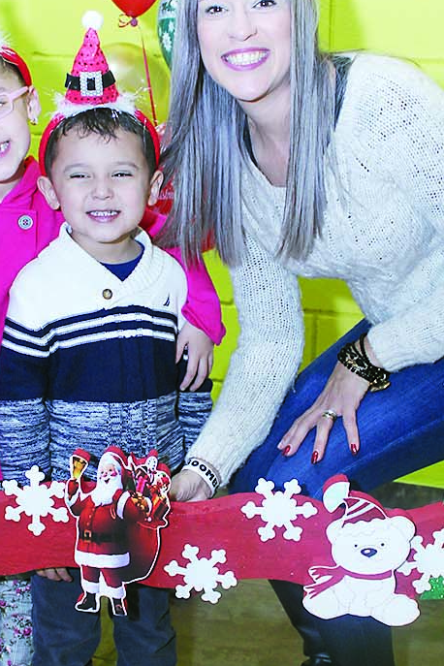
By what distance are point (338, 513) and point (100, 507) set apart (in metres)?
0.30

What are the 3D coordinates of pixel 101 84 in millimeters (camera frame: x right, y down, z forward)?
(-147, -303, 1401)

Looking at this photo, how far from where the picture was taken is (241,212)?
5.07 feet

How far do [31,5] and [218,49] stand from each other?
1.21 m

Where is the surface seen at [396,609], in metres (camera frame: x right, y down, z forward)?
(0.22, 0.35, 1.48)

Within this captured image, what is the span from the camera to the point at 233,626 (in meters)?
2.06

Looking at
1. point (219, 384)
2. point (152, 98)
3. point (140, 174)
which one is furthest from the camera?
point (219, 384)

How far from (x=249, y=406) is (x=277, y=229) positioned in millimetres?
247

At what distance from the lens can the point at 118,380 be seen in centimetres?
147

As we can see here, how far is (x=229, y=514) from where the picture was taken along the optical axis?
1465mm

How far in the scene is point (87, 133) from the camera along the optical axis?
140 cm

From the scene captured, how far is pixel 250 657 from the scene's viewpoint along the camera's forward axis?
196 cm

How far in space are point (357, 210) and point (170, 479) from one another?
424 mm

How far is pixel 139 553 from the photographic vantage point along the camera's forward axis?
57.2 inches

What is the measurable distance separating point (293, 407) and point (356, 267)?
235 mm

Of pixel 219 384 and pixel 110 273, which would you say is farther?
pixel 219 384

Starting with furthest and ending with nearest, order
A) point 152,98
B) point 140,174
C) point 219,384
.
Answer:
point 219,384 → point 152,98 → point 140,174

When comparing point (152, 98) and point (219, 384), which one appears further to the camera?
point (219, 384)

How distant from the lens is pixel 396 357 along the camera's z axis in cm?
157

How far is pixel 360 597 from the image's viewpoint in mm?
1475

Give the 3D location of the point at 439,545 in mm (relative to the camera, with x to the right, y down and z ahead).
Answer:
(271, 264, 1458)

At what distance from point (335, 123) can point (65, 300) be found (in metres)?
0.41
